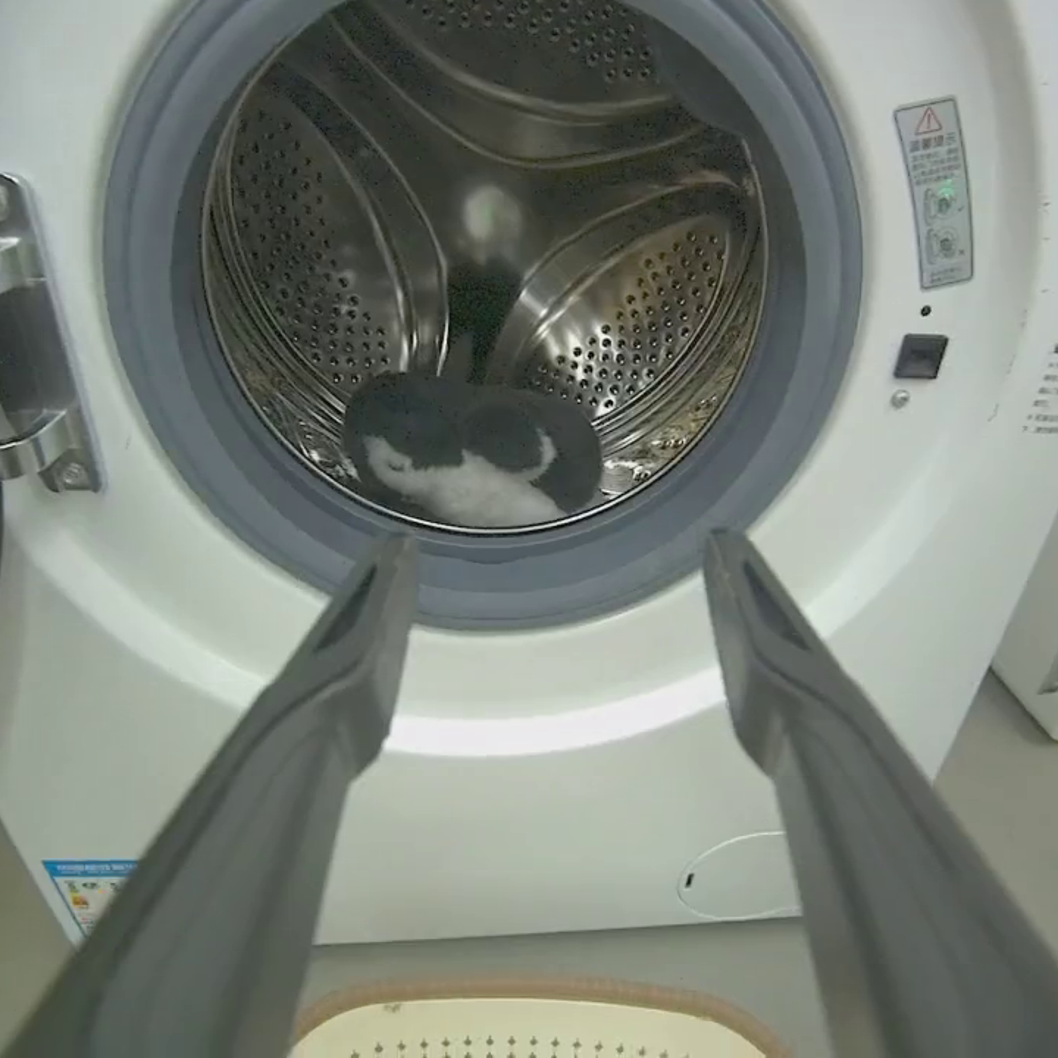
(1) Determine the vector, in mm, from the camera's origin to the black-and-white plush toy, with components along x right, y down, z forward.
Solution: (-60, -39, 469)
